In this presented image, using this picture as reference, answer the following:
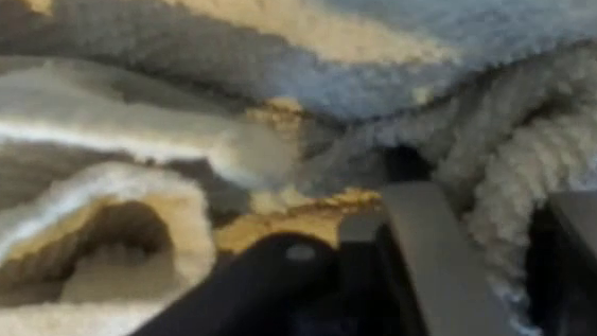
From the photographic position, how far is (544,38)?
120 mm

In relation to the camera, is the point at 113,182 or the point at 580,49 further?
the point at 113,182

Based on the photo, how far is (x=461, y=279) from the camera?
4.15 inches

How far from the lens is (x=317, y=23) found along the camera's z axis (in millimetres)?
124

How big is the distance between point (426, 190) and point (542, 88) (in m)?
0.026

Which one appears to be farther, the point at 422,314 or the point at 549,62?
the point at 549,62

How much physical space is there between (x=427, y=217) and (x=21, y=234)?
0.254 feet

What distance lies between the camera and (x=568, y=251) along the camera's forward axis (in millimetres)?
124

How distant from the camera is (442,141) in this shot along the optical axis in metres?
0.139

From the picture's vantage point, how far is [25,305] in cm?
16.5

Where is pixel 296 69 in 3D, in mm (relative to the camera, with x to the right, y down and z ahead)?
(0, -17, 135)

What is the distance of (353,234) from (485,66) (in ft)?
0.117

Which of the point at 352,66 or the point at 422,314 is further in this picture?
the point at 352,66

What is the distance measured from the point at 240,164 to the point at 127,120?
2.0 cm

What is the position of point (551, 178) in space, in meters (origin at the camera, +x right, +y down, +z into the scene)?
(0.041, 0.002, 0.126)

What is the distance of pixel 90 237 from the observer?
0.561 ft

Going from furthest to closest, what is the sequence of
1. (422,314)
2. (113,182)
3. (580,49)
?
(113,182) > (580,49) > (422,314)

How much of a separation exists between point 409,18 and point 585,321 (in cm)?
5.4

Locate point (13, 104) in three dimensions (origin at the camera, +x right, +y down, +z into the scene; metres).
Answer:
(-0.047, -0.011, 0.130)

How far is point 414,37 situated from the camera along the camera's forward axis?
121 millimetres

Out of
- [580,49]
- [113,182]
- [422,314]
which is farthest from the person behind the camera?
[113,182]

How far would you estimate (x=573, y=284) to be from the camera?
0.411 ft
